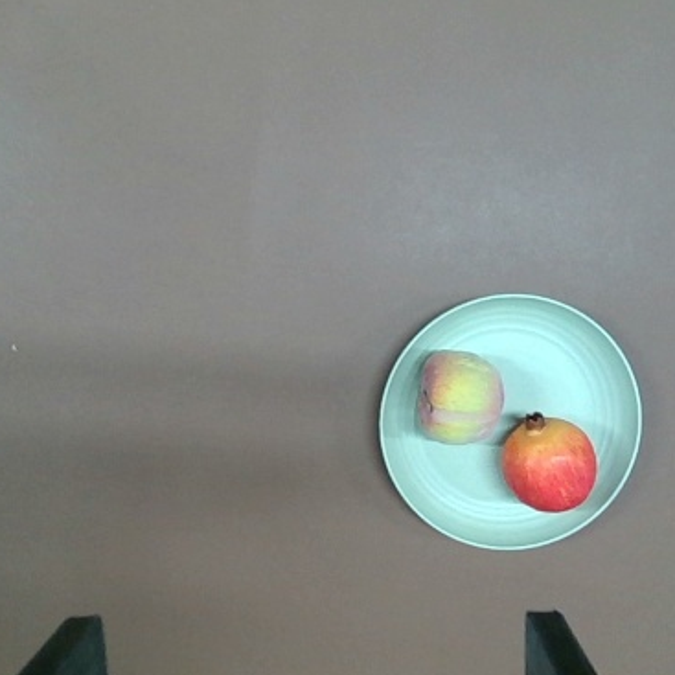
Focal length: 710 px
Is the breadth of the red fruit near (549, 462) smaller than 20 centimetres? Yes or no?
yes
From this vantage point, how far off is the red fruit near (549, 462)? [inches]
22.8 inches
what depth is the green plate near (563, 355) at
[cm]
62.9 centimetres
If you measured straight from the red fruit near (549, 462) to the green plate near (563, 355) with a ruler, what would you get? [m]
0.105 metres
